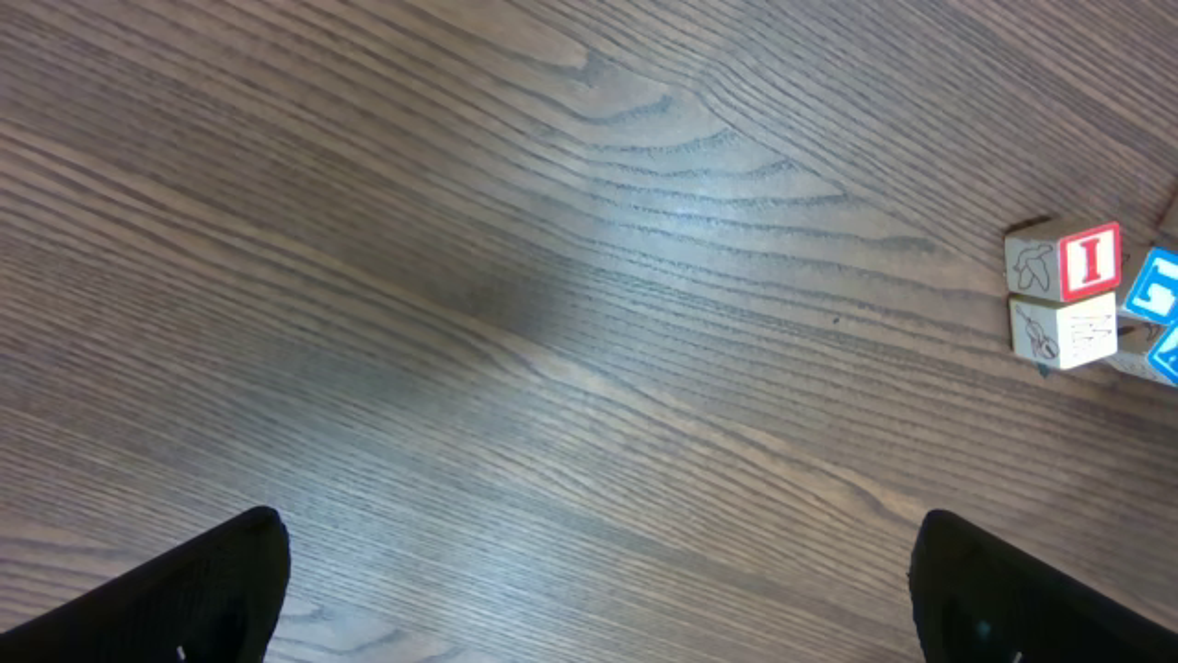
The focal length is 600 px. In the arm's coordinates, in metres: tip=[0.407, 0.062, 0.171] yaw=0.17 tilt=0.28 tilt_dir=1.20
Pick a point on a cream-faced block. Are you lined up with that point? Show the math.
Cream-faced block: at (1138, 332)
Going straight down, the gripper lands at: (531, 322)
Offset right in the picture ≈ 0.294 m
Offset up in the picture ≈ -0.007 m
Picture right, in the arm's axes = (cos(yaw), sin(yaw)) = (cos(0.17), sin(0.17)) = (0.986, 0.169)
Picture up, in the arm's axes = (-sin(yaw), cos(yaw)) = (-0.169, 0.986)
Move = offset right × picture right + offset up × picture up = 0.294 × (0.986, 0.169) + (-0.007) × (-0.169, 0.986) = (0.291, 0.043) m
New position = tip + move = (0.407, 0.062) + (0.291, 0.043) = (0.698, 0.105) m
Length of the move = √(0.291² + 0.043²) = 0.294 m
Lined up (within 0.02 m)? 0.294 ≥ 0.02, so no
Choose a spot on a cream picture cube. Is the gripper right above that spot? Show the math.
Cream picture cube: at (1064, 332)
Going straight down, the gripper lands at: (531, 322)
Offset right in the picture ≈ 0.244 m
Offset up in the picture ≈ -0.004 m
Picture right, in the arm's axes = (cos(yaw), sin(yaw)) = (cos(0.17), sin(0.17)) = (0.986, 0.169)
Picture up, in the arm's axes = (-sin(yaw), cos(yaw)) = (-0.169, 0.986)
Move = offset right × picture right + offset up × picture up = 0.244 × (0.986, 0.169) + (-0.004) × (-0.169, 0.986) = (0.241, 0.037) m
New position = tip + move = (0.407, 0.062) + (0.241, 0.037) = (0.648, 0.099) m
Length of the move = √(0.241² + 0.037²) = 0.244 m
Lined up (within 0.02 m)? 0.244 ≥ 0.02, so no
